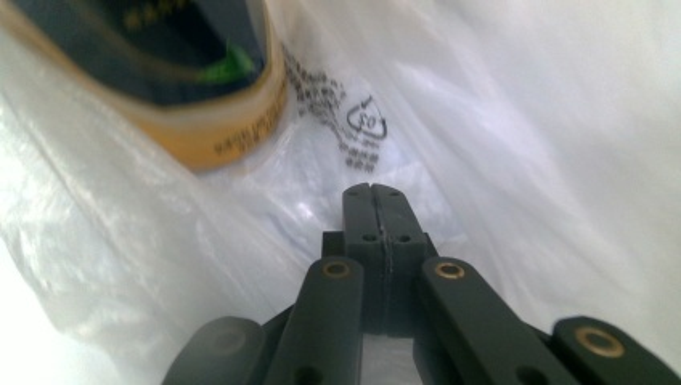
what is distance between the point at [219, 199] and the printed recycling triangle located at [367, 121]
A rough figure will do. Say it as you would aloud.
six centimetres
Find the distance between the point at [105, 137] and the camera. A rough figure will do. Say it as you would aloud.
thirteen centimetres
Tell me the distance between the camera and the printed recycling triangle located at [367, 121]. A rough figure will do. Say it as you would aloud.
fourteen centimetres
What's the distance from my viewpoint to the point at [389, 286]? A rough figure will do. Say it as you would aloud.
eight centimetres
Not the pixel distance, the real one: how far is the point at [530, 63] from the point at [389, 286]? A rough figure will do. Say it as you would aloud.
thirteen centimetres
Looking at this photo, is the point at [219, 199] farther from the camera than the point at [530, 63]?
no
Please compute the straight-line distance between the point at [595, 259] and the point at [105, 137]. A rough figure will do. Say it as you would aloud.
nineteen centimetres
How far away does the point at [339, 71] sit from the point where this was shot? A rough figure will do. Say it as you would aloud.
fourteen centimetres
